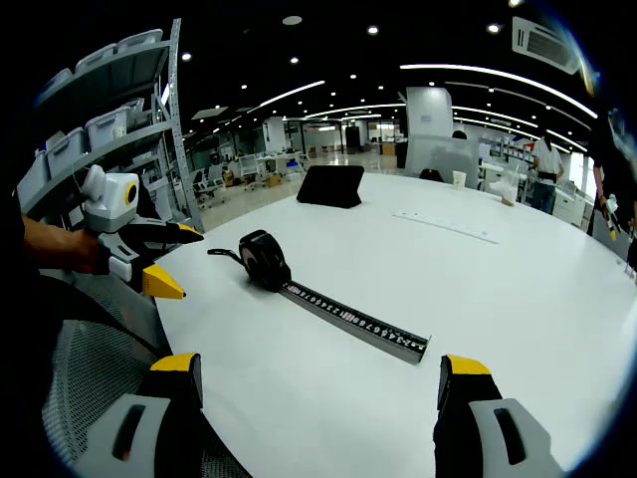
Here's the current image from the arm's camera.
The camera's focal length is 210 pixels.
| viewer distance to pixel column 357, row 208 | 617 millimetres |
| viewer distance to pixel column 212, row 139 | 4566 millimetres |
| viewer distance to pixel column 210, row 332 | 253 millimetres |
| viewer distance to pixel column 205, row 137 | 4470 millimetres |
